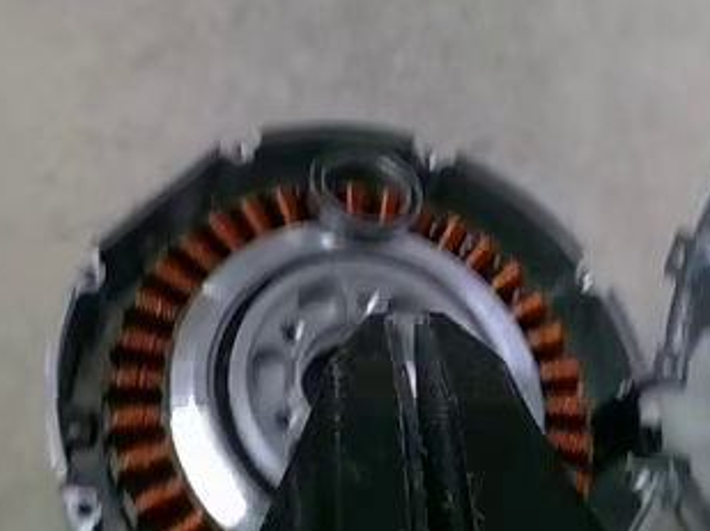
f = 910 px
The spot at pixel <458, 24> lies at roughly 8.2 inches from the camera.
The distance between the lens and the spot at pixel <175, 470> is 5.0 inches.
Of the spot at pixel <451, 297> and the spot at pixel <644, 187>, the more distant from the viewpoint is the spot at pixel <644, 187>.
